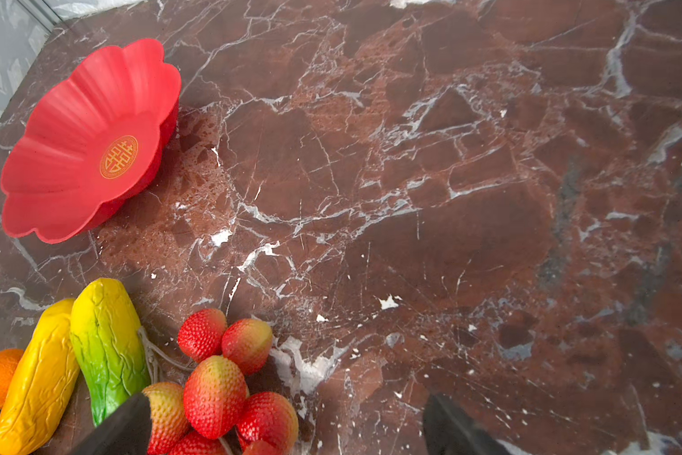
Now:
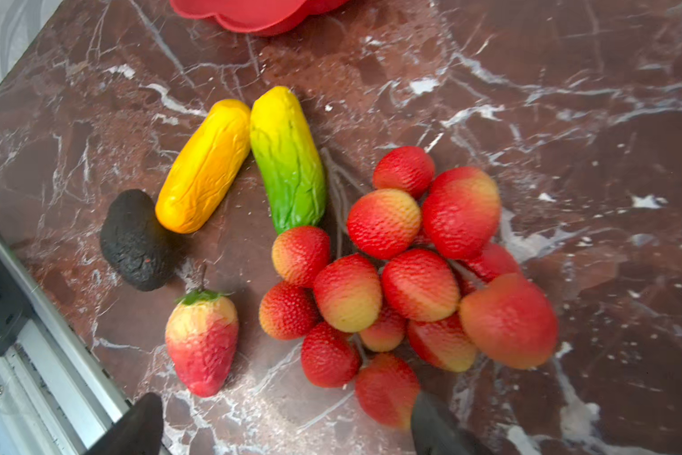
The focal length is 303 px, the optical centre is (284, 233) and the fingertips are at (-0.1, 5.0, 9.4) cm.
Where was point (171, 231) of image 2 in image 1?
out of view
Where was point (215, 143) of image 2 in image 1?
[40, 356]
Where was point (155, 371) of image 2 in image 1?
out of view
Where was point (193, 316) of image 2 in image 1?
out of view
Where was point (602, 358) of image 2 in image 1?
out of view
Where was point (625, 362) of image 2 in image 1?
out of view
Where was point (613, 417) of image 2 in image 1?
out of view
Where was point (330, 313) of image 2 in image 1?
out of view
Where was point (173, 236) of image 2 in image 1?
out of view
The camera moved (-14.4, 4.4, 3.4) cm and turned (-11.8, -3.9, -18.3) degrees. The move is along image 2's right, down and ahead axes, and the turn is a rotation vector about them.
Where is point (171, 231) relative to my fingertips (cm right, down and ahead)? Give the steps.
Match in image 1: out of view, so can't triangulate
Depth ≈ 26.4 cm
Right of the camera = (x - centre x) · depth / focal length = (171 - 284) · 26.4 / 303 = -9.8 cm
Down from the camera = (y - centre y) · depth / focal length = (231 - 233) · 26.4 / 303 = -0.2 cm
Offset = (right, down, depth) - fingertips = (-9.8, -0.2, 26.4) - (-0.1, 5.0, 9.4) = (-9.7, -5.2, 17.0) cm
Would closing now pinch that exact spot? no
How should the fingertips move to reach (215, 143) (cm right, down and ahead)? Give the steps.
Match in image 1: (40, 356)
Lens distortion: small
Without the rotation = (40, 356) rotated by (11.8, 3.9, 18.3) degrees = (65, 214)
Parallax in x = 65 - 215 = -150 px
Pixels from centre = 65 - 284 = -219 px
Depth = (focal length · move right - pixels from centre · move ahead) / parallax = (303 · (-14.4) - (-219) · 3.4) / (-150) = (-4363.2 - (-744.6)) / (-150) = -3618.6 / (-150) = 24.1 cm
Right of the camera ≈ -5.5 cm
Down from the camera ≈ -6.7 cm
Offset = (right, down, depth) - fingertips = (-5.5, -6.7, 24.1) - (-0.1, 5.0, 9.4) = (-5.4, -11.7, 14.7) cm
Would closing now pinch that exact spot? no
